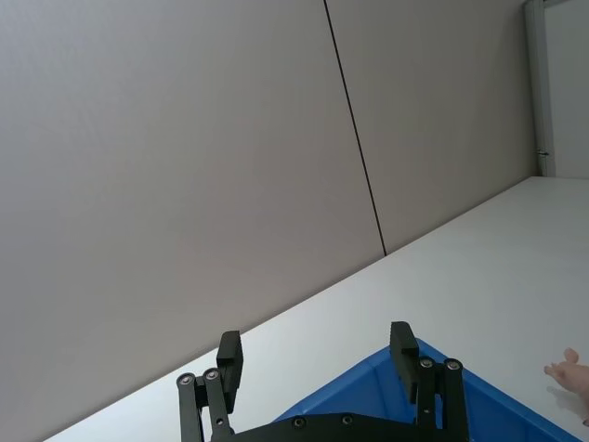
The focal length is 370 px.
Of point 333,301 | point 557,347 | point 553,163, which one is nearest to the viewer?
point 557,347

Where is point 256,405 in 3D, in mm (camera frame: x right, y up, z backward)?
(-42, -207, -412)

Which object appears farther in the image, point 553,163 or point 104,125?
point 553,163

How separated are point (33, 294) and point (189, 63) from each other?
1.086 feet

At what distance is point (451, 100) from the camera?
66.3 cm

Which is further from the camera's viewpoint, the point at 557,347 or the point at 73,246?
the point at 73,246

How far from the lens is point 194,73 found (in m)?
0.466

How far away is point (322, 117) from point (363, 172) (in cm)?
11.7

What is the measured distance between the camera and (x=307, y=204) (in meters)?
0.569

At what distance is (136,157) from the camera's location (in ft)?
1.460

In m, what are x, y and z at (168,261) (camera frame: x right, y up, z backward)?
(-0.165, -0.053, -0.481)

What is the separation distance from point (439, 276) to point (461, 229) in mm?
163

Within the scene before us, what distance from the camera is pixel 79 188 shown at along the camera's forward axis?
0.420 m

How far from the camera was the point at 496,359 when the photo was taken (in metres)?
0.380

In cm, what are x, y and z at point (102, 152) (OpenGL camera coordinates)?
(-22.6, 8.0, -42.8)

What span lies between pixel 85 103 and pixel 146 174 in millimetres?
102

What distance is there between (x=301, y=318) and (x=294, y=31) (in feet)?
1.375

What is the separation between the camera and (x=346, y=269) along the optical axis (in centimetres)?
62.4

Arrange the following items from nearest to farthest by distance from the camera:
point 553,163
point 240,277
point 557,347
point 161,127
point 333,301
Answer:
point 557,347 → point 161,127 → point 240,277 → point 333,301 → point 553,163

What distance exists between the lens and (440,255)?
612mm

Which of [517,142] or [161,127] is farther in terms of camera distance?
[517,142]

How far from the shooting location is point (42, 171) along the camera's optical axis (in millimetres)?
401

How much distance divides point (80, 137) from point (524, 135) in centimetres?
81.6
